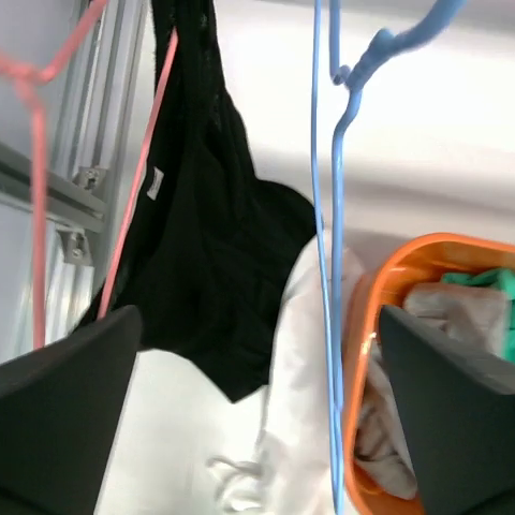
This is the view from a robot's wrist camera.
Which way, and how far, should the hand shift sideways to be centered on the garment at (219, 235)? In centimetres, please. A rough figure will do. left 5 cm
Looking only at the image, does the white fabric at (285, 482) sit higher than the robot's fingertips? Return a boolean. false
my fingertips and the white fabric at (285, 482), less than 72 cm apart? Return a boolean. true
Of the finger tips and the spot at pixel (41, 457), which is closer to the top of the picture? the finger tips
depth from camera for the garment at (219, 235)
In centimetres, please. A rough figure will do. about 47 cm
